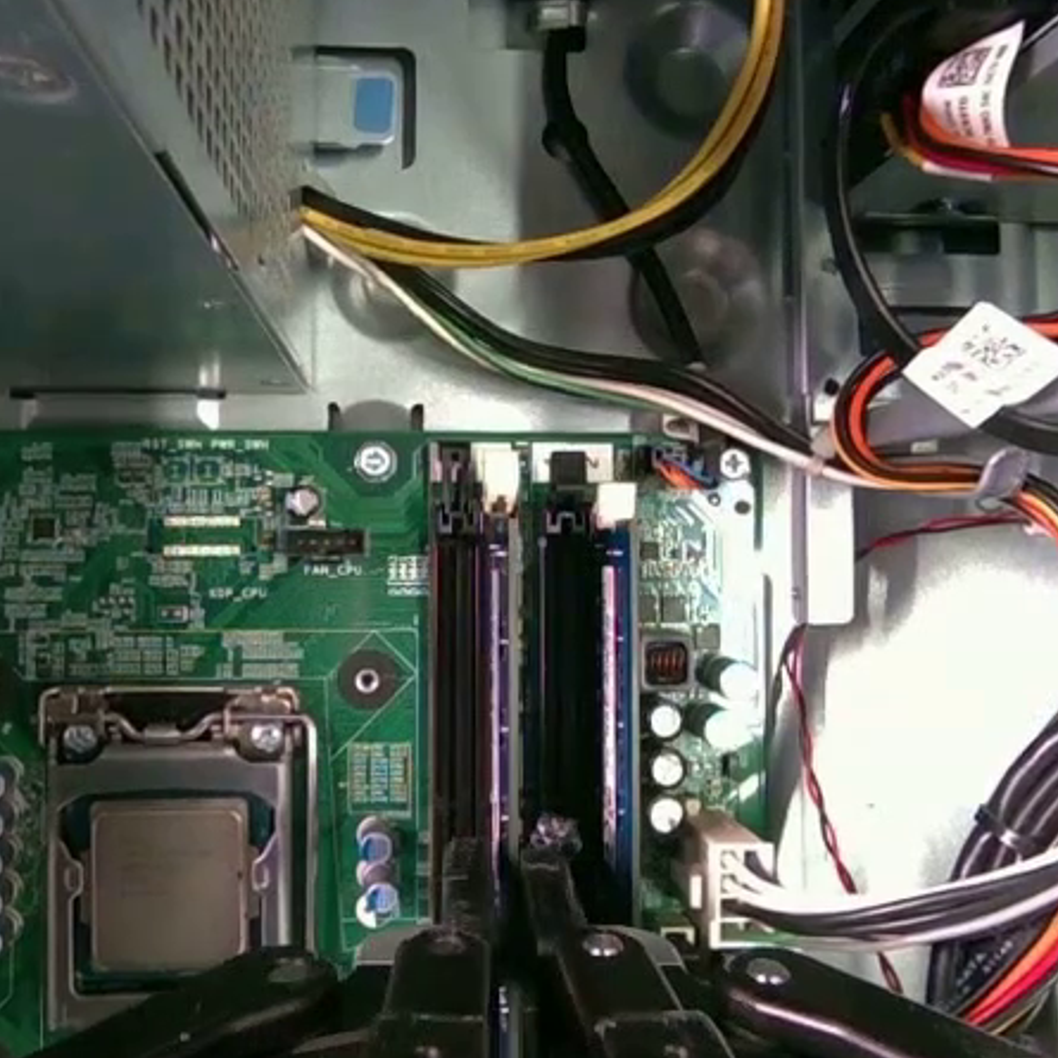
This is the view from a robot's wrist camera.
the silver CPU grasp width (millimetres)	31
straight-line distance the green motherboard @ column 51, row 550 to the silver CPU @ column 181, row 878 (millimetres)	69
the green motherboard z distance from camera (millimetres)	186
